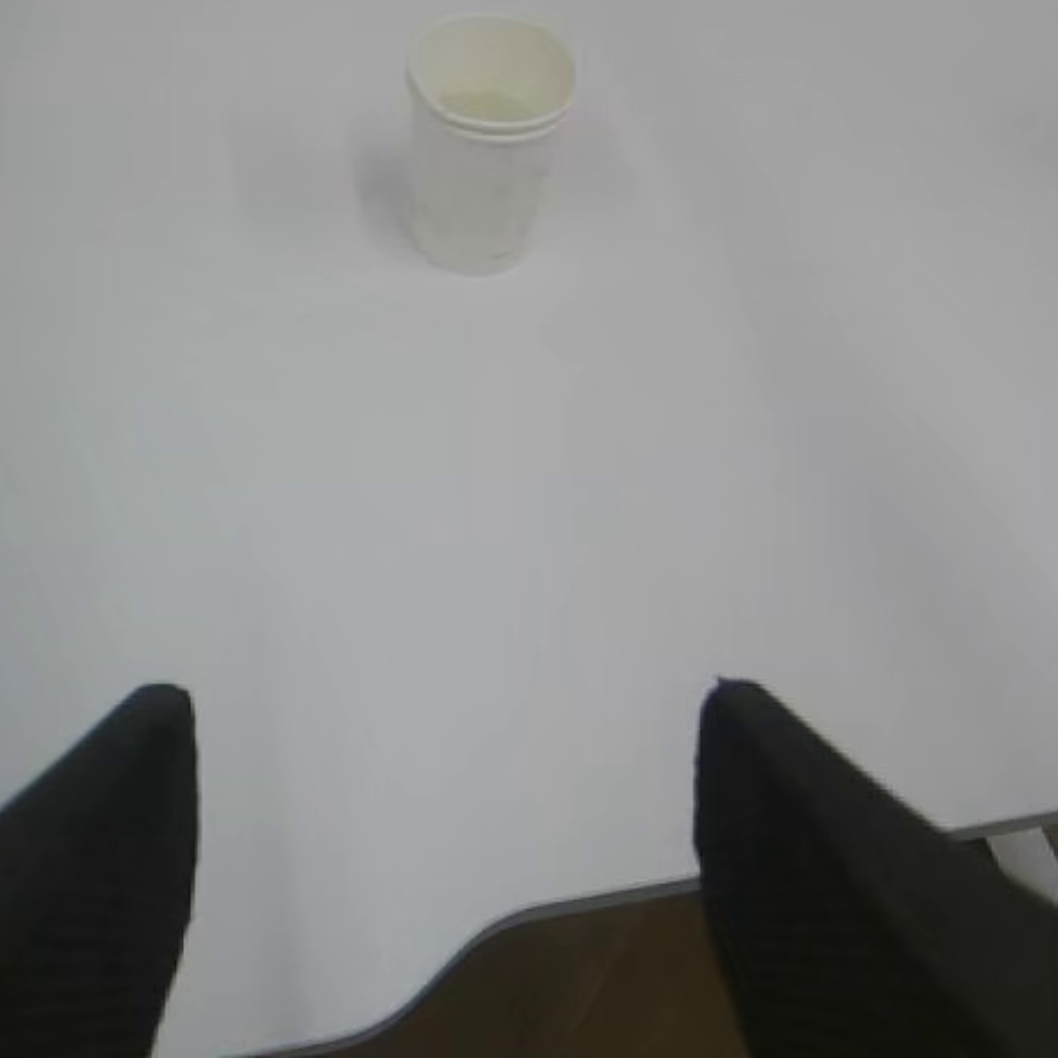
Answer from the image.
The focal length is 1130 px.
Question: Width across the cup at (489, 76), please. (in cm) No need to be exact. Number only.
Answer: 6

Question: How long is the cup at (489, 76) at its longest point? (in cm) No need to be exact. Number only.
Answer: 11

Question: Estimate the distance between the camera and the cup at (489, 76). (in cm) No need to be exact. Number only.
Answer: 49

